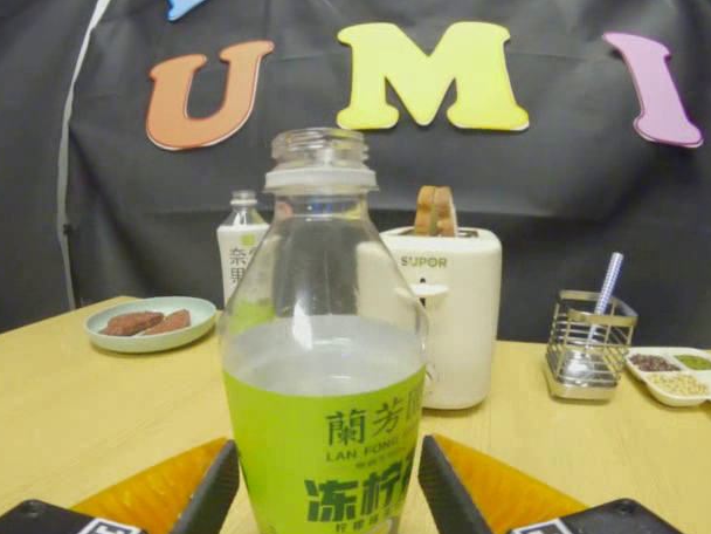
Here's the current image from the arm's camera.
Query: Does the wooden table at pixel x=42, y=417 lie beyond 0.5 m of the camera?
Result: no
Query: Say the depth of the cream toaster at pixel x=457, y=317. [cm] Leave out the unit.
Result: 29.0
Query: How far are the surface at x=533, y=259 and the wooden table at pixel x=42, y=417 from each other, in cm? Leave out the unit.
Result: 66.9
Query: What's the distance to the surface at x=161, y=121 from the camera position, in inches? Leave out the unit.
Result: 26.6
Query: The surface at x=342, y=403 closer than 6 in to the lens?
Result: yes
